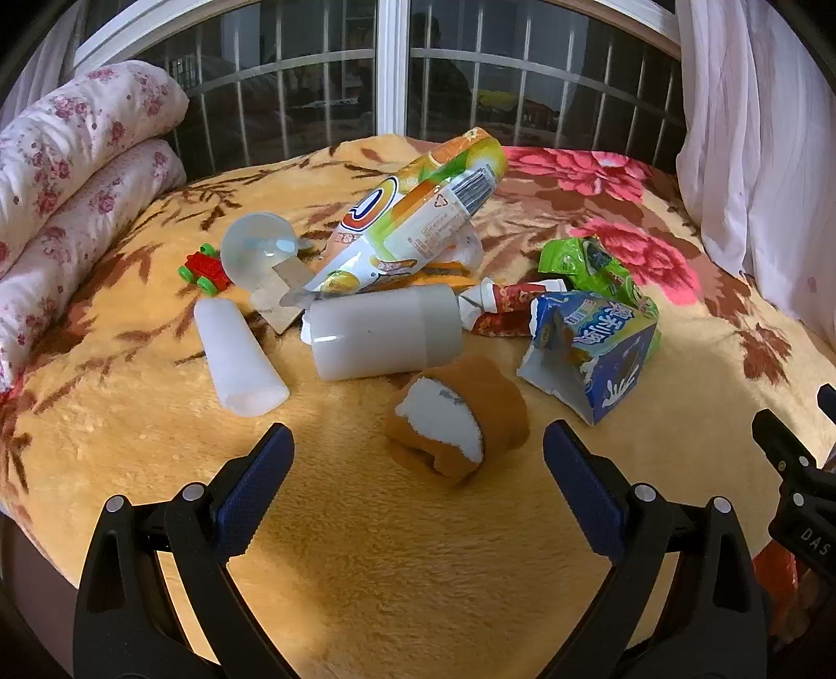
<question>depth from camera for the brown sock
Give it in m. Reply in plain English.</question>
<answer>Approximately 0.11m.</answer>
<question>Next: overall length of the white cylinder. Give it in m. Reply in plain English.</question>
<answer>Estimated 0.08m.</answer>
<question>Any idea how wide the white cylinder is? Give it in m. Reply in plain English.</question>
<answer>About 0.04m, judging by the image.</answer>
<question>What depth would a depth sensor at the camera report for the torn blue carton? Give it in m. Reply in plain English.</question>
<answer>Somewhere near 0.13m.</answer>
